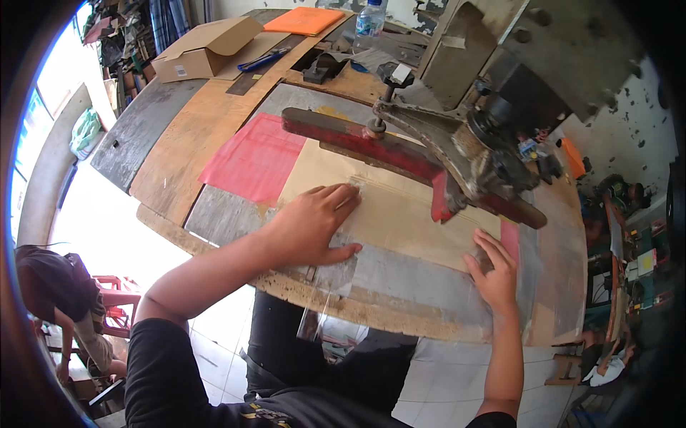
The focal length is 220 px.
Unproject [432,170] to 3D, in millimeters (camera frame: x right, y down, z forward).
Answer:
(115, -56, 282)

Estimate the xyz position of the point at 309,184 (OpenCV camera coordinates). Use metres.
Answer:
(-0.067, -0.047, 0.366)

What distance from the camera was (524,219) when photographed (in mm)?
301

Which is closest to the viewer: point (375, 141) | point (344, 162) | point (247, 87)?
point (375, 141)

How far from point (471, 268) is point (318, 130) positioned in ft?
1.136

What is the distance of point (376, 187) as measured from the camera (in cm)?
38.6

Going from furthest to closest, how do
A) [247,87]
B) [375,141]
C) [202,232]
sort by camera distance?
[247,87] > [202,232] > [375,141]

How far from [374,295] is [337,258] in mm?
83

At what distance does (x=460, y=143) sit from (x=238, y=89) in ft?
1.657

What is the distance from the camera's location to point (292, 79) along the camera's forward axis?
0.464m

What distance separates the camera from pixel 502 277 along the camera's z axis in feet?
0.987

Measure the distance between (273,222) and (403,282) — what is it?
0.723 feet

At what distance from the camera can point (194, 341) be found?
880mm

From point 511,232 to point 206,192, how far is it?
643 millimetres

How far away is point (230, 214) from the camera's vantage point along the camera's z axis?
12.85 inches

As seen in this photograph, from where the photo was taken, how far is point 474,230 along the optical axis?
15.31 inches

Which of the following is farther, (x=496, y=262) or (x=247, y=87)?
(x=247, y=87)

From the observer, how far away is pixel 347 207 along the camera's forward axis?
326 millimetres

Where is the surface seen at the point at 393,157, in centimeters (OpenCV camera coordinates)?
(5.8, -7.3, 27.9)

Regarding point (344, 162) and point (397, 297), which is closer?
point (397, 297)

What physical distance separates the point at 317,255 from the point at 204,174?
268 millimetres

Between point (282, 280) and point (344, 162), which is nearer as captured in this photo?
point (282, 280)

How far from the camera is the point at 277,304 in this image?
449 mm
